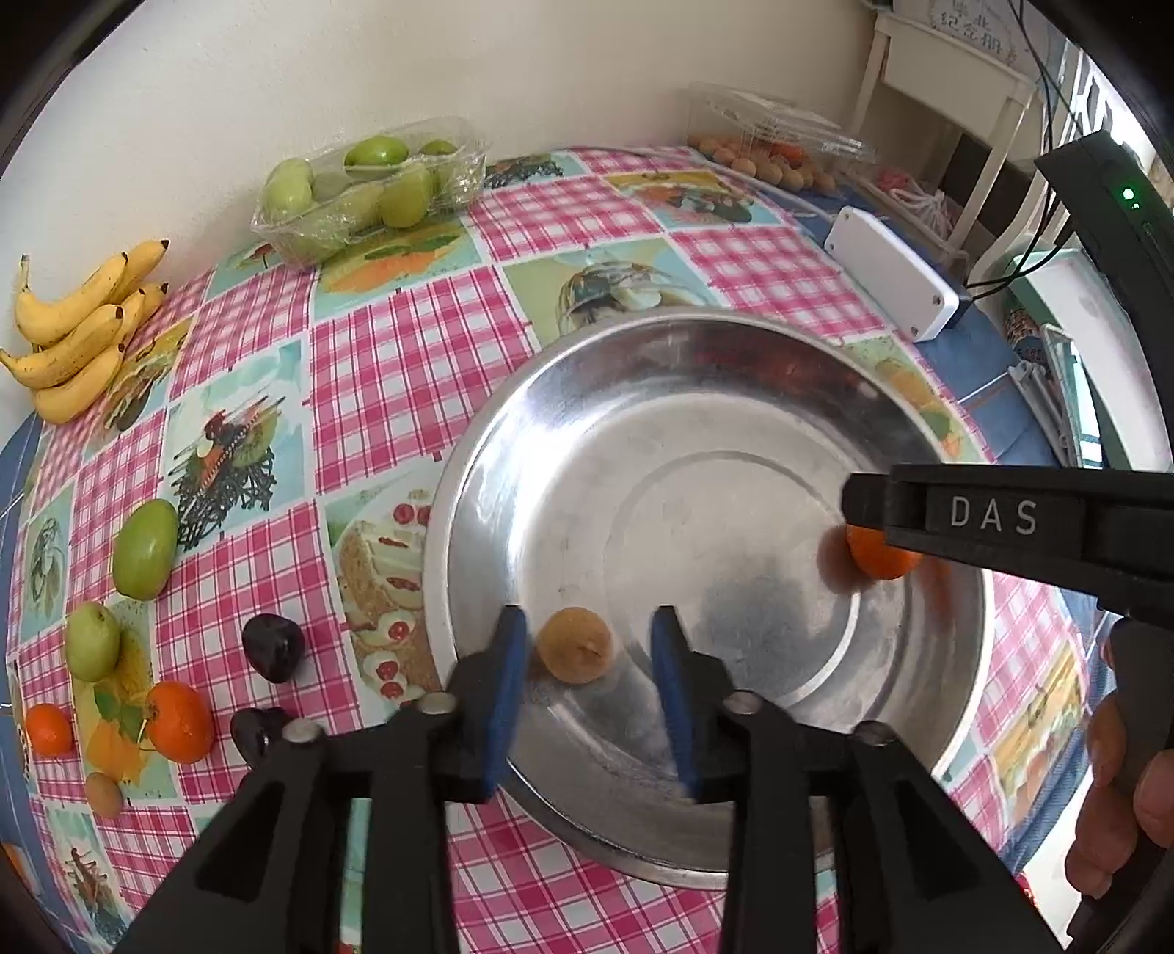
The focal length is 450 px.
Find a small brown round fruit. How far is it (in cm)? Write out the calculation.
Pixel: (577, 647)
Opposite edges: (546, 666), (605, 624)
Apparent size = √((605 − 546)² + (666 − 624)²) = 72 px
Actual size ≈ 2.4 cm
Depth = focal length × actual size / apparent size = 450 × 2.4 / 72 = 15.0 cm
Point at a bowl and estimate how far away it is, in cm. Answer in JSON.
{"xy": [674, 455], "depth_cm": 19.6}
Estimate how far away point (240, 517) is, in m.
0.176
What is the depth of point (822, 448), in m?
0.199
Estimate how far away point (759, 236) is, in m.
0.285
